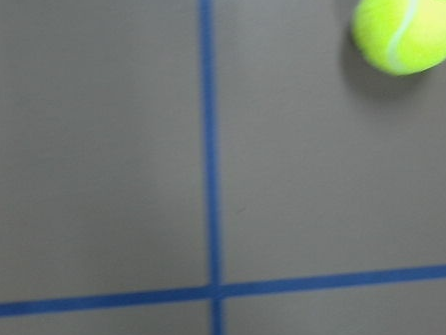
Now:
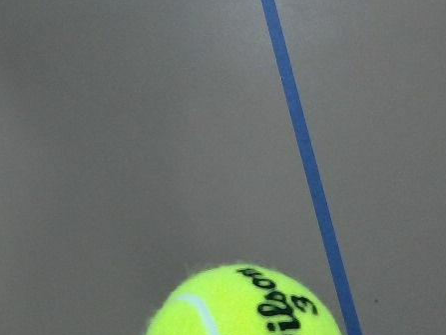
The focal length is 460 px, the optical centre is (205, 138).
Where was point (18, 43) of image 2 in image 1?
out of view
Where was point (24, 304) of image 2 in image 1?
out of view
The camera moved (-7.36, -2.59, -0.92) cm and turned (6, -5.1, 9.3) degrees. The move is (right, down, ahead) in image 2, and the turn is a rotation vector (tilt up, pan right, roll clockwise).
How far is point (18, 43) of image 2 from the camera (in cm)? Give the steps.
Same point in image 1: out of view, so can't triangulate
Estimated depth ≈ 37.9 cm
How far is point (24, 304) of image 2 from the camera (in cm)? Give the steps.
Same point in image 1: out of view, so can't triangulate
Estimated depth ≈ 35.6 cm
